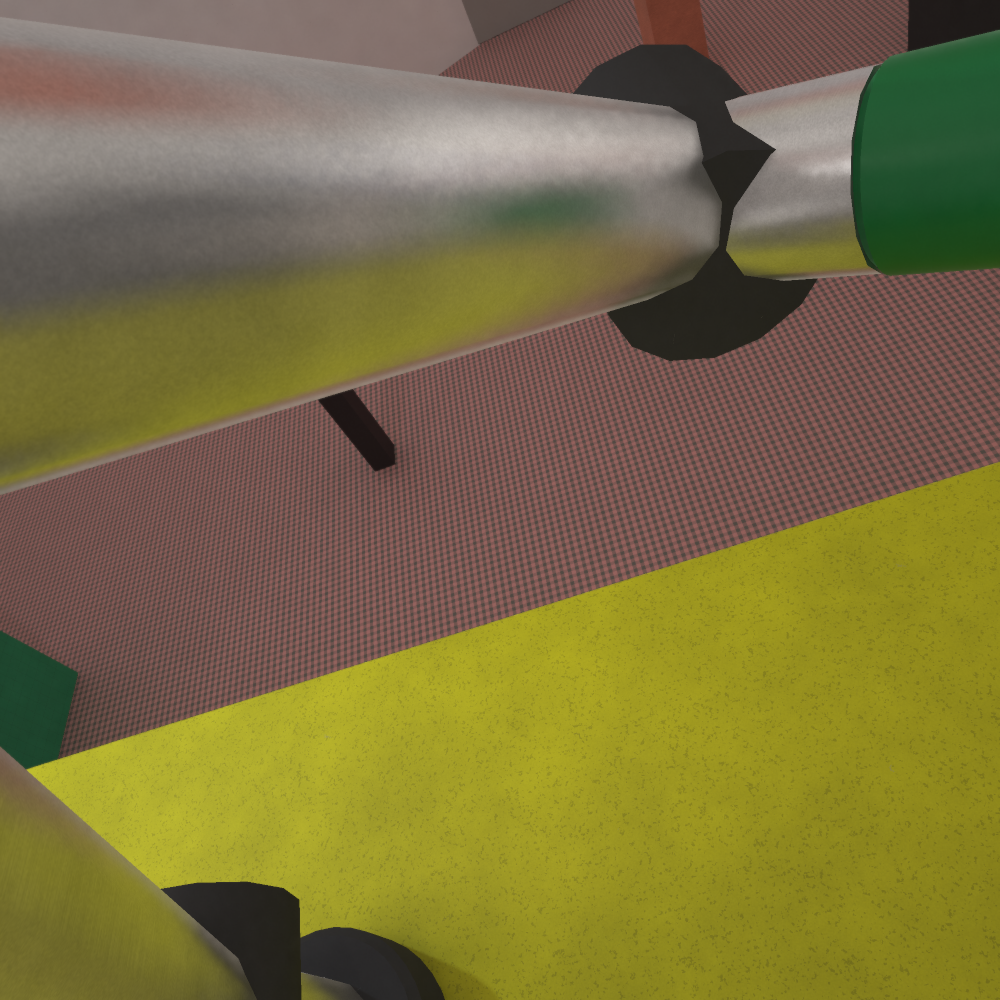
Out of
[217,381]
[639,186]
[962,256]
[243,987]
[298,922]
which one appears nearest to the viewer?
[217,381]

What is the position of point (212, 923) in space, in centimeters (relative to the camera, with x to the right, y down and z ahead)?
(-9.8, 14.4, 27.2)

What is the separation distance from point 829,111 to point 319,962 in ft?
1.27

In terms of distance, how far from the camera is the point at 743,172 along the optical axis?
0.24m

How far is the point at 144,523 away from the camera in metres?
1.91

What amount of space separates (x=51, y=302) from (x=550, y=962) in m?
0.36

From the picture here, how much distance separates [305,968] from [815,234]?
0.37 metres

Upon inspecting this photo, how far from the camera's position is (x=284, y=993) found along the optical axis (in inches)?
10.84

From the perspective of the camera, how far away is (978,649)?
370 millimetres

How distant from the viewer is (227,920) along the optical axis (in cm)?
27.4

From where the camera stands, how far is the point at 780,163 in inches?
9.14

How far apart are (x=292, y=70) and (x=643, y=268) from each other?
0.11m

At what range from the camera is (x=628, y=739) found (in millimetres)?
405

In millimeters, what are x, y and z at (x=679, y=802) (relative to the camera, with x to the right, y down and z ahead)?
(85, 143, 379)

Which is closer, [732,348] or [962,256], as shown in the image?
[962,256]

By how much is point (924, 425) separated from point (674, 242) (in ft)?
4.12

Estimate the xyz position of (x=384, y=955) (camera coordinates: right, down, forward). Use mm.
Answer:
(-51, 202, 354)

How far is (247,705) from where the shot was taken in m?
0.51

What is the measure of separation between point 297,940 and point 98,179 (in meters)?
0.29

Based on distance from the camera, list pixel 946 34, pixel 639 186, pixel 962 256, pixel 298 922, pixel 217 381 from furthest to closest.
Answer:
pixel 946 34 > pixel 298 922 > pixel 962 256 > pixel 639 186 > pixel 217 381

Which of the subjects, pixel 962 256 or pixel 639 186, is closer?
pixel 639 186

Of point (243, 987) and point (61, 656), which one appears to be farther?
point (61, 656)

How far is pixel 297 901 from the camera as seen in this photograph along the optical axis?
12.13 inches
